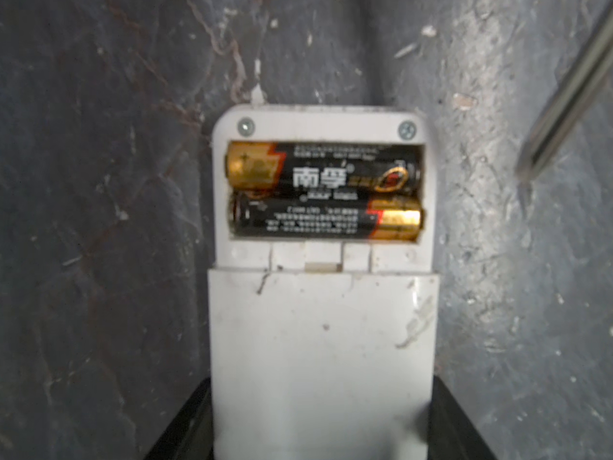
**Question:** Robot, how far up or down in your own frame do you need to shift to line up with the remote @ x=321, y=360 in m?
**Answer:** Up 0.025 m

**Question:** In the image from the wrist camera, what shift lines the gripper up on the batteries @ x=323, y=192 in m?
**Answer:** Right 0.002 m, then up 0.059 m

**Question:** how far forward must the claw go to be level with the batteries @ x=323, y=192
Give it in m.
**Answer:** 0.006 m

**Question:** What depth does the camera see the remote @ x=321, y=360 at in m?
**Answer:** 0.075 m

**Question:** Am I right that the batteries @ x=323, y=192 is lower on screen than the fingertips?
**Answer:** No

